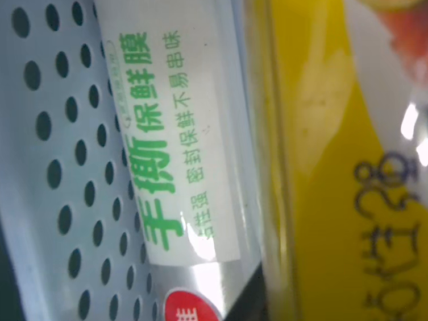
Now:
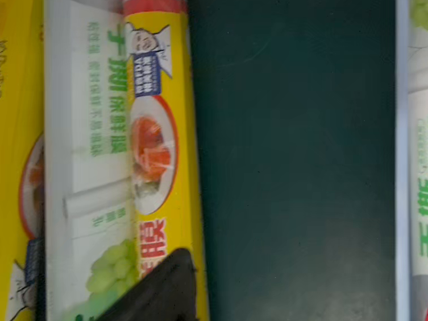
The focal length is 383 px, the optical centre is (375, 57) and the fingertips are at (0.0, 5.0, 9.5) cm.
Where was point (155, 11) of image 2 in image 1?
out of view
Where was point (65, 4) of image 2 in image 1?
out of view
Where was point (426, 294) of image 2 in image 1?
[159, 288]
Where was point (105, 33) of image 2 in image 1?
out of view
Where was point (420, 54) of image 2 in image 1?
out of view
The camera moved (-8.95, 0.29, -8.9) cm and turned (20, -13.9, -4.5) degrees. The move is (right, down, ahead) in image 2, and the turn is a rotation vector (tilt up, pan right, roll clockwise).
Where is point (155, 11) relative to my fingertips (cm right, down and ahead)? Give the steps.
Same point in image 1: out of view, so can't triangulate
Depth ≈ 25.6 cm
Right of the camera ≈ -14.7 cm
Down from the camera ≈ -2.9 cm
From the fingertips = (right, down, depth) - fingertips = (-14.7, -2.9, 25.6) - (0.0, 5.0, 9.5) = (-14.7, -7.9, 16.1) cm
Between the fingers? no
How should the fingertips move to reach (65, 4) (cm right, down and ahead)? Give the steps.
Same point in image 1: out of view, so can't triangulate
Depth ≈ 24.7 cm
Right of the camera ≈ -20.1 cm
Down from the camera ≈ -3.1 cm
From the fingertips = (right, down, depth) - fingertips = (-20.1, -3.1, 24.7) - (0.0, 5.0, 9.5) = (-20.1, -8.1, 15.2) cm
Between the fingers? no
